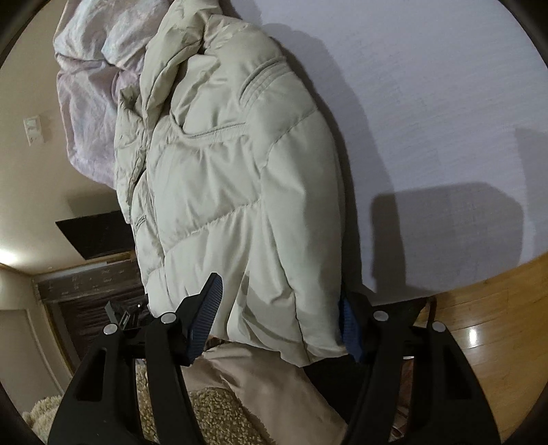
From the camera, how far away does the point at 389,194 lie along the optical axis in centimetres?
8.9

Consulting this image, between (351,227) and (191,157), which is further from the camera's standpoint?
(191,157)

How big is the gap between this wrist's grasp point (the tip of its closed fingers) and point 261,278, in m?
0.03

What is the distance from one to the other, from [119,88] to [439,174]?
2.124 feet

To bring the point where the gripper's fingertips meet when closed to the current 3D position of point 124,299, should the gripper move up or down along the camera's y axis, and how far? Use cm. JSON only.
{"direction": "down", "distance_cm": 135.5}

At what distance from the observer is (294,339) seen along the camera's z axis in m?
0.10

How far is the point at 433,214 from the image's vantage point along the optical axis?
7.4 cm

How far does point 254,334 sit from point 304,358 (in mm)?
32

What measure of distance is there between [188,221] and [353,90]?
14.0cm

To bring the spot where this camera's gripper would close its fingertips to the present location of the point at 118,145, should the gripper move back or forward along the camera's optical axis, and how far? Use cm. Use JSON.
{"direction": "forward", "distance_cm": 19.1}

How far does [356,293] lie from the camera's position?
0.09 m

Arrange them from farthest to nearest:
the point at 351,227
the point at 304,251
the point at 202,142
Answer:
the point at 202,142 > the point at 351,227 > the point at 304,251

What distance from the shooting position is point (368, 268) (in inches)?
4.01

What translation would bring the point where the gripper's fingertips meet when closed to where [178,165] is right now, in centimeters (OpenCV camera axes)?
(-7.8, -8.3, 2.7)

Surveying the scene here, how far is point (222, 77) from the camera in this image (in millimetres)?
110

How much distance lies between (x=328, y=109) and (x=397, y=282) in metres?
0.10

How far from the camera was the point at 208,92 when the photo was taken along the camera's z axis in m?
0.12

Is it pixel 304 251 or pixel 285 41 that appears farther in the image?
pixel 285 41

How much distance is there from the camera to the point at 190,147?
14.7 cm

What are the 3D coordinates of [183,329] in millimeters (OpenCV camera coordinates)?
(-35, 42, 69)

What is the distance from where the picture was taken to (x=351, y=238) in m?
0.11

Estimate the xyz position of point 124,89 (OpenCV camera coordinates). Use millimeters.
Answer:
(-263, -234, 249)

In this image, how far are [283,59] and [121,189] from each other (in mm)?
470

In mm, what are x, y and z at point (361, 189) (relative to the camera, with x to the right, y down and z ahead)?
(44, -16, 99)

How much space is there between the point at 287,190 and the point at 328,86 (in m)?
0.07

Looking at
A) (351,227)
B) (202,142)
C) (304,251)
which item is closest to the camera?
(304,251)

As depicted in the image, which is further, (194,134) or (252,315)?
(194,134)
